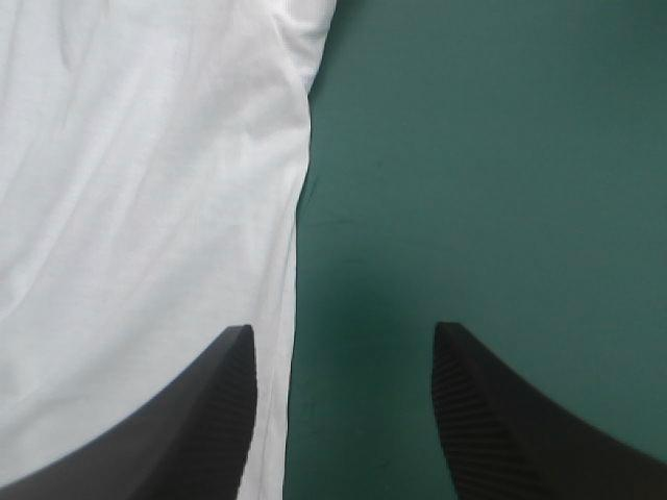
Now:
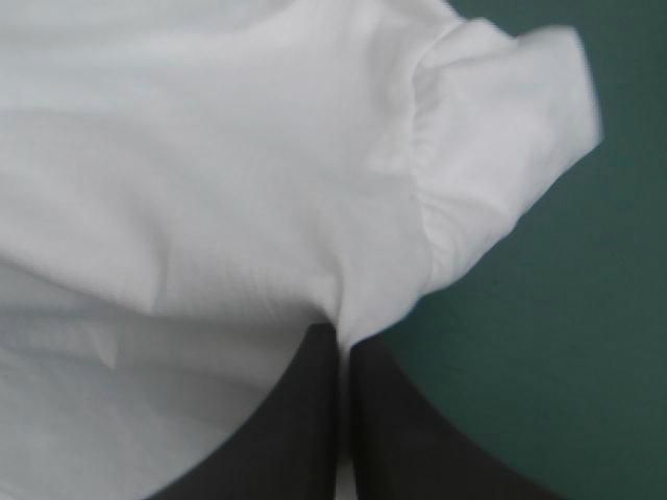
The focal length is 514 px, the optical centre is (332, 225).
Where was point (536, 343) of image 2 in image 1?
[428, 224]
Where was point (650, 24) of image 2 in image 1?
out of view
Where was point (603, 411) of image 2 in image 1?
[508, 281]
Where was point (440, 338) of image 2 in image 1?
[333, 237]
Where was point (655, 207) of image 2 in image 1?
[516, 71]
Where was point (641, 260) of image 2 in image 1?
[514, 124]
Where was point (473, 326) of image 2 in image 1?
[364, 219]
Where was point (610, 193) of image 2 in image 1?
[471, 64]
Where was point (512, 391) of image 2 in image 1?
[413, 278]
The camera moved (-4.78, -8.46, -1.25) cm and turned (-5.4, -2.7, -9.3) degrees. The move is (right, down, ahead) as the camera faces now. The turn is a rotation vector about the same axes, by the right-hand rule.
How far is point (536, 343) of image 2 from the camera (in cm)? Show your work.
In image 1: (428, 224)
Lens distortion: small
Without the rotation = (428, 224) rotated by (5.4, 2.7, 9.3) degrees = (456, 193)
Disparity in y = 193 − 343 = -150 px
Pixels from centre = 193 − 225 = -32 px
Depth = (focal length × move down − pixels from centre × move ahead) / disparity = (514 × (-8.46) − (-32) × (-1.25)) / (-150) = (-4348.44 − 40) / (-150) = -4388.44 / (-150) = 29.3 cm
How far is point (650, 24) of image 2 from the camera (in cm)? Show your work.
In image 1: out of view, so can't triangulate
Depth ≈ 28.7 cm
